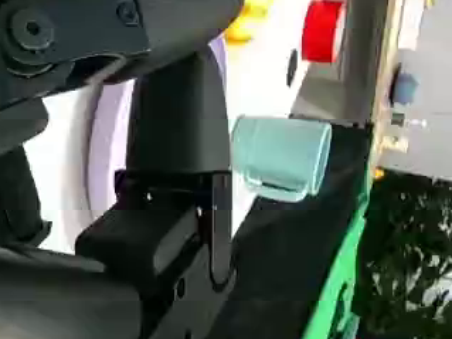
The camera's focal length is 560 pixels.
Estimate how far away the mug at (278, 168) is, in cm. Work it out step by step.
Actual size ≈ 8.9 cm
Endpoints: (276, 200), (283, 118)
Apparent size = √((283 − 276)² + (200 − 118)²) = 82 px
Distance = focal length × actual size / apparent size = 560 × 8.9 / 82 = 60.8 cm
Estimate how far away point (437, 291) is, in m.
4.184
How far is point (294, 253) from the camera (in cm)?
104.7
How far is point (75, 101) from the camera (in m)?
0.309
